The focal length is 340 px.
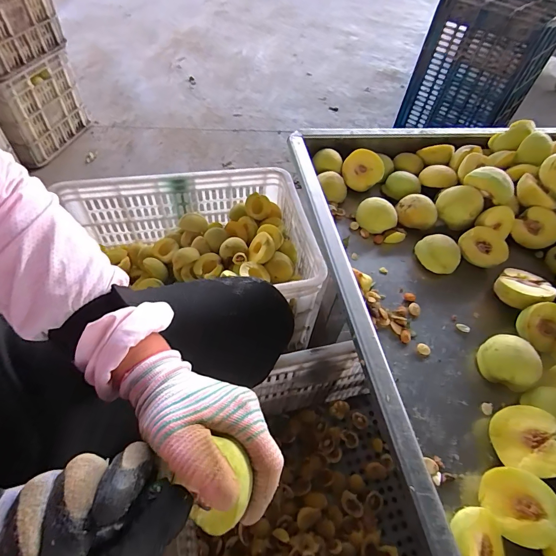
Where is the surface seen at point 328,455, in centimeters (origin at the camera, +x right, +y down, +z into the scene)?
(9.8, 34.4, 66.0)

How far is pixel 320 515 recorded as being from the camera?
59.0 centimetres

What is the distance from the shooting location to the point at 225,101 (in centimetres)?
154.6

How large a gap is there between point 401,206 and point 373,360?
29.0 centimetres

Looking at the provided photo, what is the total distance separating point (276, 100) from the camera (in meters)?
1.593

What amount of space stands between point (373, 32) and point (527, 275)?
8.118 ft

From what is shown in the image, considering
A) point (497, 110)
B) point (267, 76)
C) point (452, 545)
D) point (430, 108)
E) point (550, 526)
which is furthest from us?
point (267, 76)

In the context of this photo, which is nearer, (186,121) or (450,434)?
(450,434)

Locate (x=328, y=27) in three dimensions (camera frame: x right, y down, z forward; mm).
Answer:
(333, -1655, 2246)

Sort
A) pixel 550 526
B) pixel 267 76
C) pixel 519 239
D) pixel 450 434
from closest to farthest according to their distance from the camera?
pixel 550 526 < pixel 450 434 < pixel 519 239 < pixel 267 76

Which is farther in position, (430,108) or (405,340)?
(430,108)

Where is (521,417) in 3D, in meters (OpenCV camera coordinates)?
(0.243, 0.139, 0.340)

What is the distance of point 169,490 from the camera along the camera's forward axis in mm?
211

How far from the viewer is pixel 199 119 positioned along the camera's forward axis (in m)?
1.449

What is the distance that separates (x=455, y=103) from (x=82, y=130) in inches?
53.33

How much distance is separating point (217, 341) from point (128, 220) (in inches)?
21.54

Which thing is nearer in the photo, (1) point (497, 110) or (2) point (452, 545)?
(2) point (452, 545)

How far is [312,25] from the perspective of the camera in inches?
88.78

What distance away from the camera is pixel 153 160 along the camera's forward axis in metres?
1.278

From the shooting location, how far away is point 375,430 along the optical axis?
0.698 meters

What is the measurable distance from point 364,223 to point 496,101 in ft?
2.963

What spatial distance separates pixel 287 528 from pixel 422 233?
53.8 cm

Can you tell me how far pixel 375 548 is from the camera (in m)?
0.576
